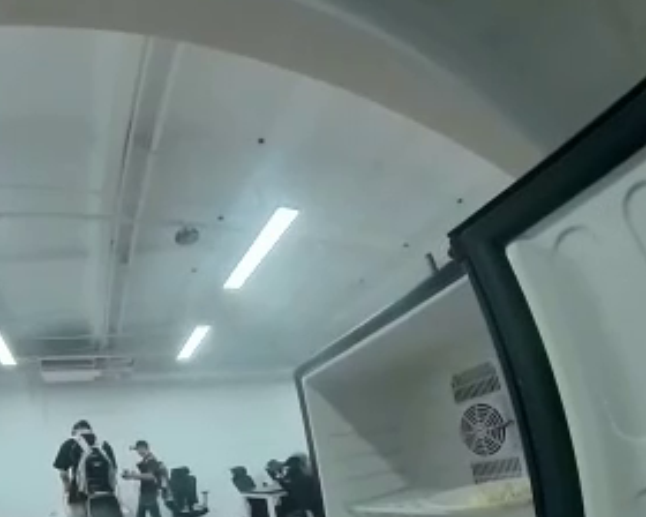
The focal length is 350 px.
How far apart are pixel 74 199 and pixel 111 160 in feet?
1.684

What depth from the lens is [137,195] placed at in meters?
2.732

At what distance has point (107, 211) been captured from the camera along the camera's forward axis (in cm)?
271.3

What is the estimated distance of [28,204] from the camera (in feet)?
7.495

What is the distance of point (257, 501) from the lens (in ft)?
9.348

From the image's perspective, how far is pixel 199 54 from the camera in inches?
87.05

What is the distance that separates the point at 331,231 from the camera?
4.246 meters

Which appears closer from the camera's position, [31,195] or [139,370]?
[31,195]

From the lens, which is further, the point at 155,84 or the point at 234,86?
the point at 234,86

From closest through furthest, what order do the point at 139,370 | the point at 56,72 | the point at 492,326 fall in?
the point at 492,326
the point at 56,72
the point at 139,370

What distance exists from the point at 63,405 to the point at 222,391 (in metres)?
2.430

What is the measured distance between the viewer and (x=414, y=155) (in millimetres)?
3724

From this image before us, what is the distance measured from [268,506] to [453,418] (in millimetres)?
2947

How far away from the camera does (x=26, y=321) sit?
3.225 m

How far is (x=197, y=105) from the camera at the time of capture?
2.493 m

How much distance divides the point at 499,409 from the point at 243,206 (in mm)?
3228

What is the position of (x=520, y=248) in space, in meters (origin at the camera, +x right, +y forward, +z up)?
(0.147, 0.267, 0.013)

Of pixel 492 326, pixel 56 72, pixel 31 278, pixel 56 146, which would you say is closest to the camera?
pixel 492 326

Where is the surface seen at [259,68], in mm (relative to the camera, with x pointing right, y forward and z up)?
(-377, 2485, 1378)

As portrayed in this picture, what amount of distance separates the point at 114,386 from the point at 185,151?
11.664 feet

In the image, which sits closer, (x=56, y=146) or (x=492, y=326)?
(x=492, y=326)

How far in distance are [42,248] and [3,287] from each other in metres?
0.820

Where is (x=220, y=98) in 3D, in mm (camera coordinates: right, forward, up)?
(-686, 2539, 1217)
